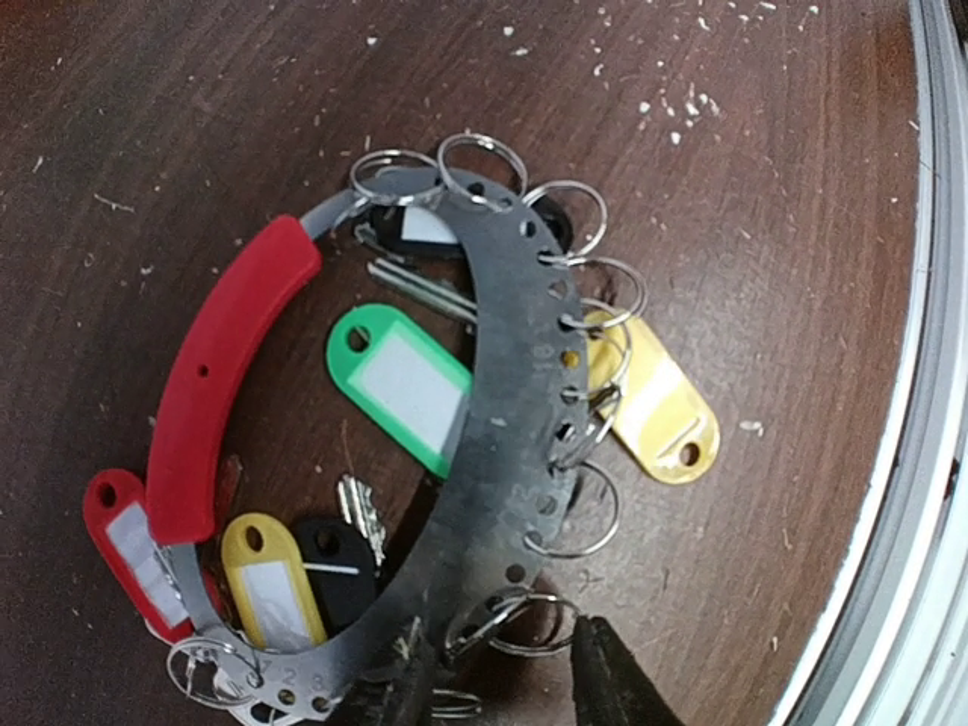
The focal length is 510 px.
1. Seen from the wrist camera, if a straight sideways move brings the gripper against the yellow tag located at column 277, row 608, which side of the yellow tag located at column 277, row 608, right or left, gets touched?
right
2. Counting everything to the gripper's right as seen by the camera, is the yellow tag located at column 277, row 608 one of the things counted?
no
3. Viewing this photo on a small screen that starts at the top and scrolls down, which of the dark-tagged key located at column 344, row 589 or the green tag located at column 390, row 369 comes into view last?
the dark-tagged key
